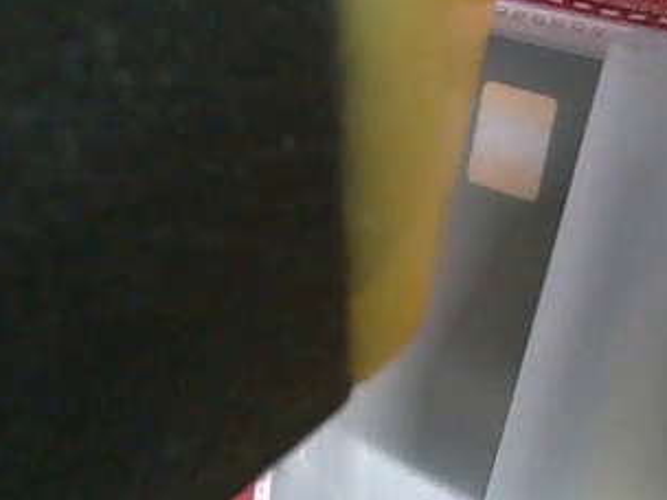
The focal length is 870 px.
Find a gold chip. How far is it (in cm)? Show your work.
Position in the image: (510, 187)
Edge pixels: (501, 191), (522, 88)
Apparent size = sqrt((522 - 501)^2 + (191 - 88)^2) = 105 px
Physical size ≈ 1.1 cm
Distance = focal length * physical size / apparent size = 870 * 1.1 / 105 = 9.1 cm
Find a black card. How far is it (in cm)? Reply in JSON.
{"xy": [7, 253], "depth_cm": 2.8}
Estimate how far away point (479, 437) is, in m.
0.108
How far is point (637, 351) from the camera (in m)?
0.089
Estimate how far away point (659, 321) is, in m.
0.087
